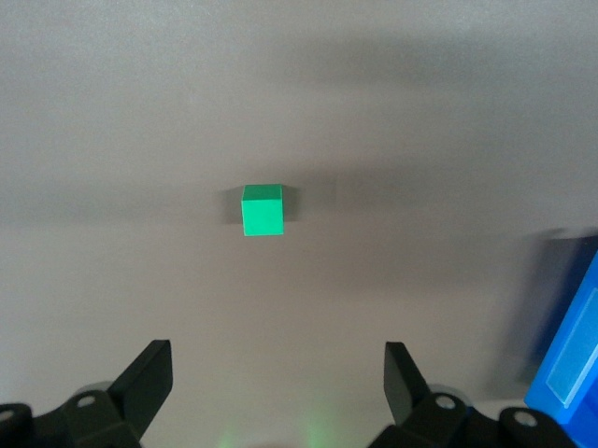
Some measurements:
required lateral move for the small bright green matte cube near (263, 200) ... left
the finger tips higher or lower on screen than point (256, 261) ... lower
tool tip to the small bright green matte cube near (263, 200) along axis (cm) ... 14
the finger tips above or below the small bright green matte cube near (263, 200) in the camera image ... below
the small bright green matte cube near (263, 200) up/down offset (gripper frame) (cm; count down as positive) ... -7
